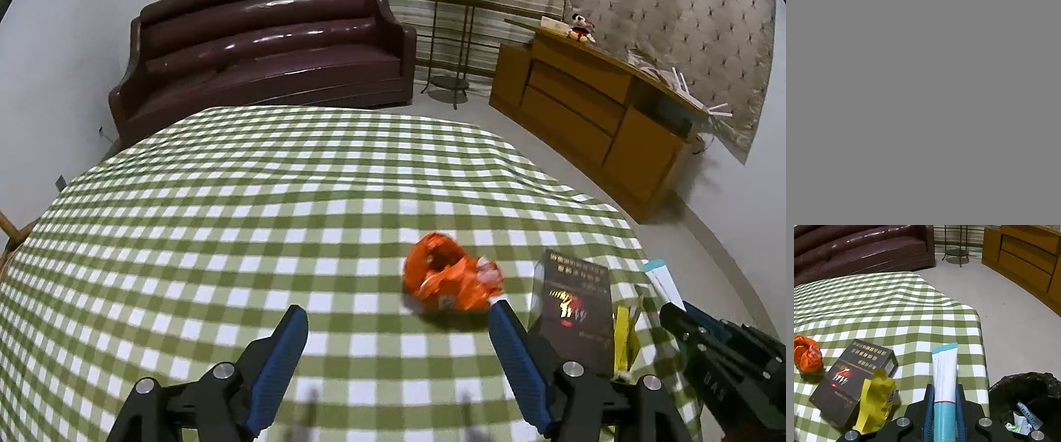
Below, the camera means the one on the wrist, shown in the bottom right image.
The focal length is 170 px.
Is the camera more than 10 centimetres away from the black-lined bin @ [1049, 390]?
yes
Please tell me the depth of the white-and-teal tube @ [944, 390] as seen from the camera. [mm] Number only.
108
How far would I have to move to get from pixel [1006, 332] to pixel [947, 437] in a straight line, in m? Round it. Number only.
1.05
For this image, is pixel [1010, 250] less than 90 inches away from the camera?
yes
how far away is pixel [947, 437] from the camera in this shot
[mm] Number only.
87
